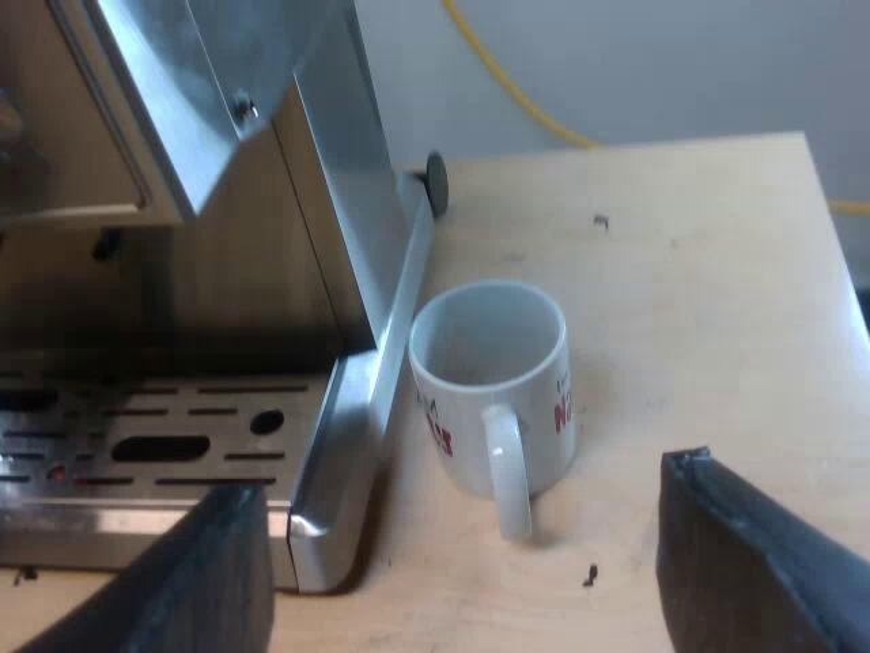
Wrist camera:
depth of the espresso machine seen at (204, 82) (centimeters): 31
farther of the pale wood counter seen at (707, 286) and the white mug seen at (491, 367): pale wood counter
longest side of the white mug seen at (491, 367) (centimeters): 14
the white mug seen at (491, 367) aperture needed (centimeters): 8
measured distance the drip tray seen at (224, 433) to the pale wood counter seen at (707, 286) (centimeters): 33
